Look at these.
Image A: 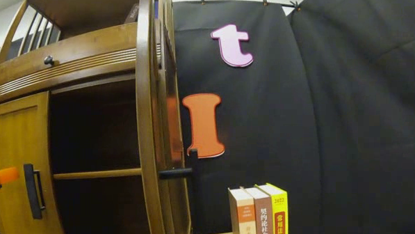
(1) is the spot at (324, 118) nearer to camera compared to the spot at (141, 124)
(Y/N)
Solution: N
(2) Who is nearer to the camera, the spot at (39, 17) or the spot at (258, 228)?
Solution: Going with the spot at (258, 228).
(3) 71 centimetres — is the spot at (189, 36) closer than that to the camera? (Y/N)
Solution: N
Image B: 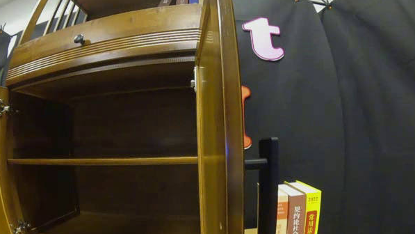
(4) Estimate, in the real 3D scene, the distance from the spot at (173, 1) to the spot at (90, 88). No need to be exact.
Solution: About 47 centimetres, straight-line.
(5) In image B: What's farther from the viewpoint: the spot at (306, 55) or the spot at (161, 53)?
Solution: the spot at (306, 55)
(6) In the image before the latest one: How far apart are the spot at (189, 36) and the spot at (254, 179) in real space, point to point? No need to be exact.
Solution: I get 88 centimetres.
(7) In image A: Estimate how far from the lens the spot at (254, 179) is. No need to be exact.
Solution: That's 95 centimetres.
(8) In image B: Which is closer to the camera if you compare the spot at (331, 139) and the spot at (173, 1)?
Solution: The spot at (173, 1), by the look of it.
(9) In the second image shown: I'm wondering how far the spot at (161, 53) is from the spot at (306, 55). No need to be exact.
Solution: 88 centimetres
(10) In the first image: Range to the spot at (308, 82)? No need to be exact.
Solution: About 109 centimetres from the camera.
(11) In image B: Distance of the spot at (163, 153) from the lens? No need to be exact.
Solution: It's roughly 75 centimetres from the lens.
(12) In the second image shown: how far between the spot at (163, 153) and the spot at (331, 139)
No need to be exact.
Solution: They're about 76 centimetres apart.
